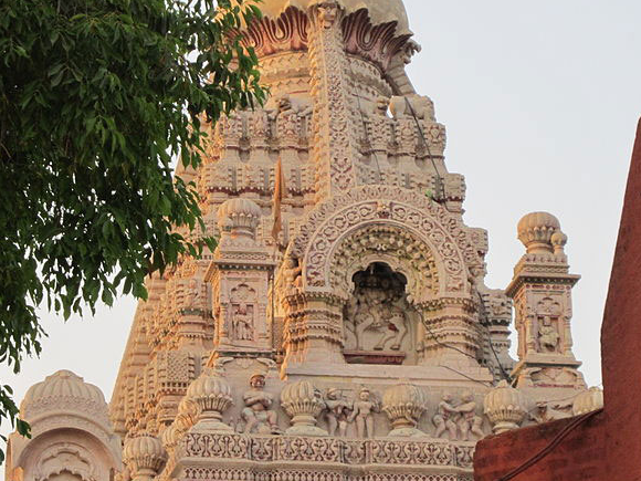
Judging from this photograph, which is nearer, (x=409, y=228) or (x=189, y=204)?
(x=189, y=204)

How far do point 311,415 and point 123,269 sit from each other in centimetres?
1867

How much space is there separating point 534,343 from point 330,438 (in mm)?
4765

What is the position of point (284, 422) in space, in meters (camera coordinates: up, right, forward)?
(-3.06, -0.60, 34.90)

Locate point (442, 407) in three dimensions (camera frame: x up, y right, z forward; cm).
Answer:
(-285, 209, 3567)

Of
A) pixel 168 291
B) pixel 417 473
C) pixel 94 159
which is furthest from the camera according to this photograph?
pixel 168 291

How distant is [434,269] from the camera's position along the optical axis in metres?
38.9

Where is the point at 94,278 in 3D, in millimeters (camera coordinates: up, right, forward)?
(-293, -1761, 16204)

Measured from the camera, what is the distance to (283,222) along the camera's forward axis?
40.9m

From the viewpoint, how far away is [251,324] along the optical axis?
35.8m

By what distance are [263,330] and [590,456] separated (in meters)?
21.5

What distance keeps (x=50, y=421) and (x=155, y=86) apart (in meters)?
13.7

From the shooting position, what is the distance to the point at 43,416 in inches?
1161

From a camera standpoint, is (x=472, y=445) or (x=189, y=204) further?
(x=472, y=445)

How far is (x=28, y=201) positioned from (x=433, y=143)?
1201 inches

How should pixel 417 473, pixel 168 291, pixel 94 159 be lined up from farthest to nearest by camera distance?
1. pixel 168 291
2. pixel 417 473
3. pixel 94 159

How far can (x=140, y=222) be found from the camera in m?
16.6

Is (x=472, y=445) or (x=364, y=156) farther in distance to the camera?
(x=364, y=156)

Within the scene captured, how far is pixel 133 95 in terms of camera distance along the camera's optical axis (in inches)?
634

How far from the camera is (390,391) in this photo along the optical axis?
3531 cm

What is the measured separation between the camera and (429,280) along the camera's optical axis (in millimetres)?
38984

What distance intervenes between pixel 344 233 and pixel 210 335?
4890mm

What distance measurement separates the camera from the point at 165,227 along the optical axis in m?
16.8
